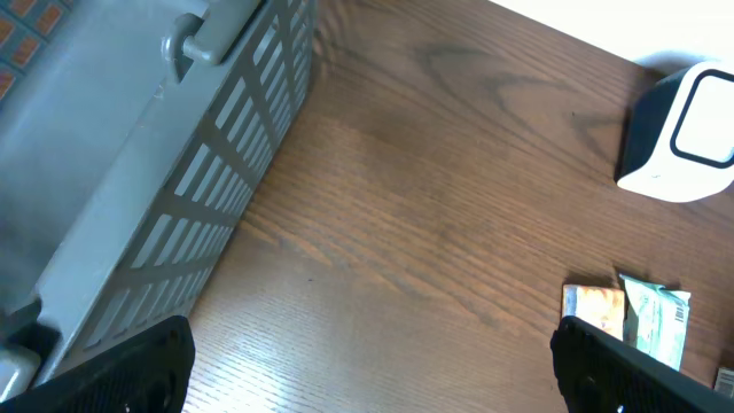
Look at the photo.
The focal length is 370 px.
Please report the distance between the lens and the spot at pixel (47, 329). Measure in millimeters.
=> Close to 140 millimeters.
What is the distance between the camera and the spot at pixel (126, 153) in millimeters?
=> It's about 152 millimeters away.
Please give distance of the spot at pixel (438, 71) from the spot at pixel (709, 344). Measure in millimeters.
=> 429 millimeters
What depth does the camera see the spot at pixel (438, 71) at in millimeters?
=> I'd say 411 millimeters.
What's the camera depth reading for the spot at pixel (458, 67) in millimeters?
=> Looks like 414 millimeters.
